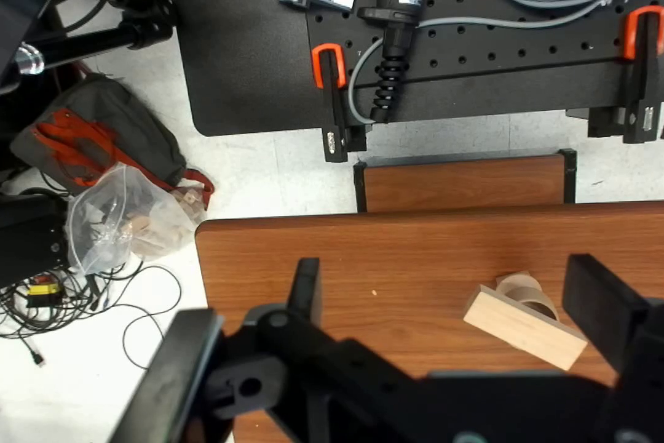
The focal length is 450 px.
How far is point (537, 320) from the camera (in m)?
0.347
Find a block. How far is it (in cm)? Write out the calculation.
Position in the image: (533, 333)
Edge pixels: (469, 301), (579, 355)
Span in pixels = sqrt((579 - 469)^2 + (355 - 301)^2) = 123 px
Real span: about 9.6 cm
Distance from the camera = focal length * real span / span in pixels = 450 * 9.6 / 123 = 35.1 cm
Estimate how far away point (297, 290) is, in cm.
13.2
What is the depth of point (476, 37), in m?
0.401
